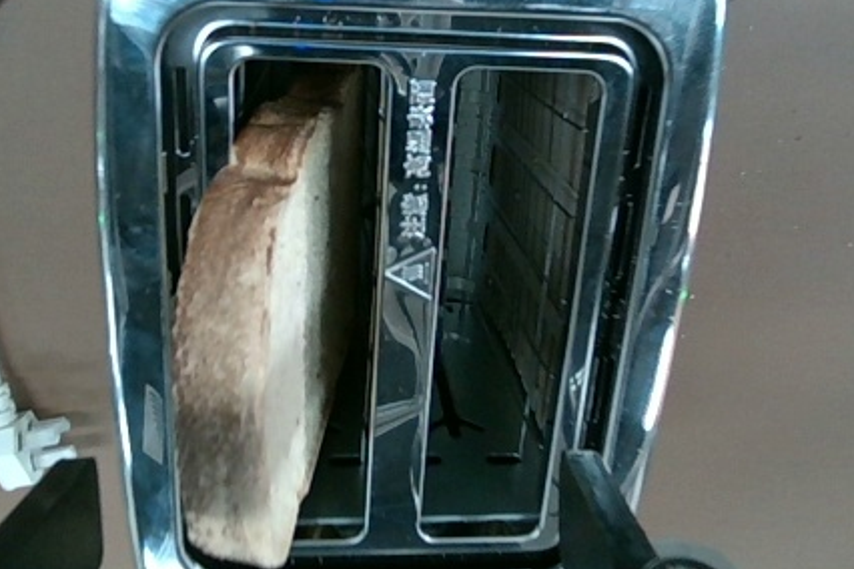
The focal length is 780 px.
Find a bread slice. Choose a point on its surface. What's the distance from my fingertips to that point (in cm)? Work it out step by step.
Where the fingertips would meet: pixel (334, 472), depth ≈ 16.4 cm
Bread slice: pixel (263, 325), depth ≈ 15.6 cm
Forward = object depth − fingertip depth = 15.6 − 16.4 = -0.8 cm
Right of the fingertips ≈ -1.4 cm
Down from the fingertips ≈ -3.3 cm
Straight-line distance = √(forward² + right² + down²) = √((-0.8)² + (-1.4)² + (-3.3)²) = 3.7 cm
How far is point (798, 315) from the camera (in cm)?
42.4
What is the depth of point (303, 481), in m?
0.206
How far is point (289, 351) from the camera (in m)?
0.175
